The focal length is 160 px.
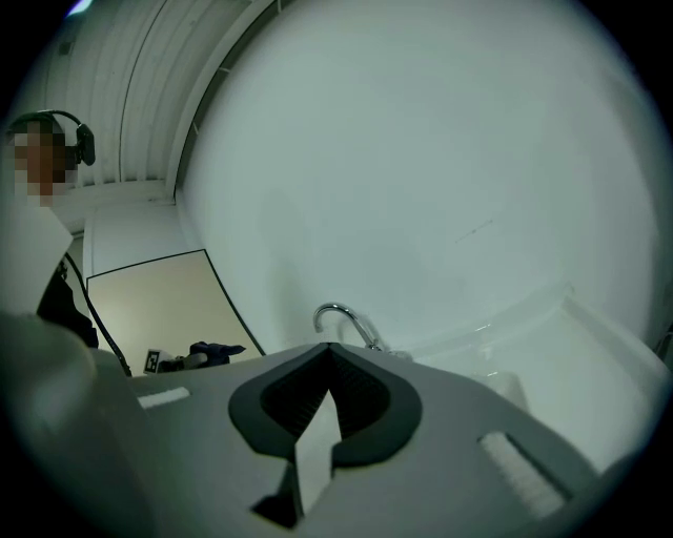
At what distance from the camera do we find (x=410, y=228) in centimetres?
34.5

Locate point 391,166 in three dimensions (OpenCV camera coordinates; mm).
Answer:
(140, -240, 330)

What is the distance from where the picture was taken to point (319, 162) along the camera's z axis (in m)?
0.425

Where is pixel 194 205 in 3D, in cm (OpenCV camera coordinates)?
(-120.9, -53.4, 106.5)

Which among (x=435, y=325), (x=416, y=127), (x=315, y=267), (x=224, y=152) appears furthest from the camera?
(x=224, y=152)

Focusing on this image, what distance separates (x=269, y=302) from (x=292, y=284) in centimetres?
21.2

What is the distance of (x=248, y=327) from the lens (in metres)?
0.911

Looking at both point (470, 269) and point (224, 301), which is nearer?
point (470, 269)

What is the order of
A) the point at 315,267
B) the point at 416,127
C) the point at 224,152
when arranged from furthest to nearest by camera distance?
the point at 224,152, the point at 315,267, the point at 416,127

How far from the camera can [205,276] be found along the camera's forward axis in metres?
0.958

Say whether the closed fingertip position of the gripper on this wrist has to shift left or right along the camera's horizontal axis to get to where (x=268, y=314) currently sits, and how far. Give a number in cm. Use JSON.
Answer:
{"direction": "left", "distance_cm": 31.8}

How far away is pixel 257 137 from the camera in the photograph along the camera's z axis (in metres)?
0.542

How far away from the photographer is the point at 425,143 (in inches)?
10.83

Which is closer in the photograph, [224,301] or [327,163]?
[327,163]

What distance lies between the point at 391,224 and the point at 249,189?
629mm

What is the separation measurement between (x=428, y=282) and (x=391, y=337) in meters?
0.202

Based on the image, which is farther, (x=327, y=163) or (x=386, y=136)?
(x=327, y=163)

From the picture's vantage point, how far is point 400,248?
14.54 inches

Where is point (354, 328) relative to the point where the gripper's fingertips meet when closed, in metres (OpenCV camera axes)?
(0.079, 0.151, 0.394)

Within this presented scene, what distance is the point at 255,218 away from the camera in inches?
25.22

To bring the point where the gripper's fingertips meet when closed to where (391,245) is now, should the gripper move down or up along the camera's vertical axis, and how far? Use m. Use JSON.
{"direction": "up", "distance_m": 0.106}

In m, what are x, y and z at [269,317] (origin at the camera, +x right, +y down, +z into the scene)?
(-0.322, 0.260, 0.752)

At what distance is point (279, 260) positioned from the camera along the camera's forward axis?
24.08 inches

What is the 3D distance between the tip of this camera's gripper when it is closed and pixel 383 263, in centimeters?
33.1

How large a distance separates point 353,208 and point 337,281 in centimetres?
22.2

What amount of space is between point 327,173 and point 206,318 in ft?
3.437

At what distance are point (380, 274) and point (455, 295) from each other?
19.7 centimetres
